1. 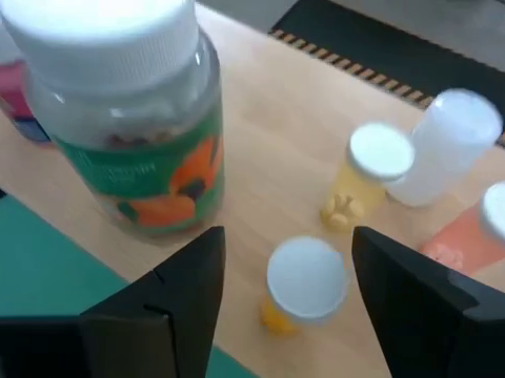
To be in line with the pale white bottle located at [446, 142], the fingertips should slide 3 in to the right.
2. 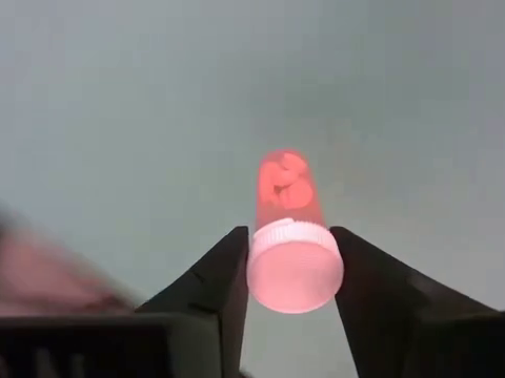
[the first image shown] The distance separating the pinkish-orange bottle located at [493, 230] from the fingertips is 3 in.
